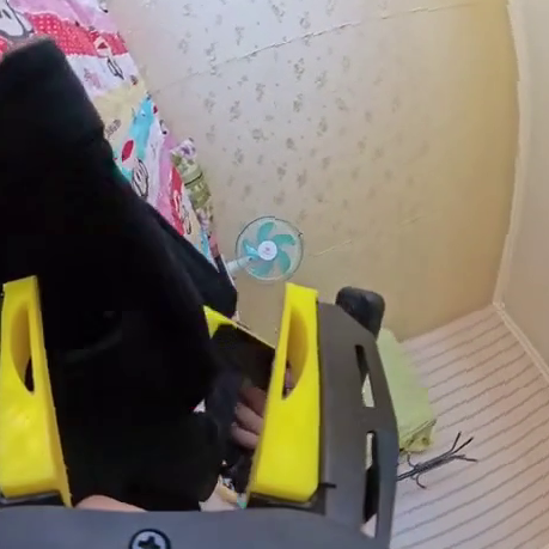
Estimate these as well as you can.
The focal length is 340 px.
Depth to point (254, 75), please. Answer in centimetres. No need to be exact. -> 152cm.
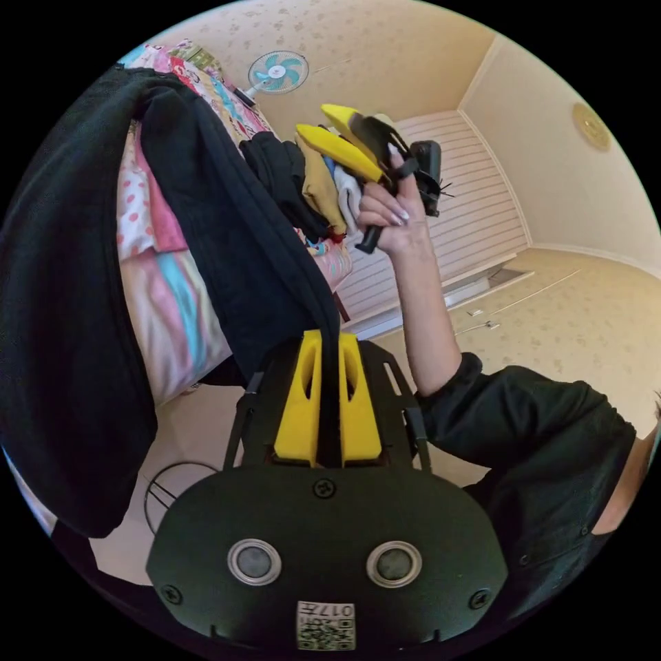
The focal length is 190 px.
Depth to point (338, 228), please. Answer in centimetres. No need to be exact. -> 62cm.
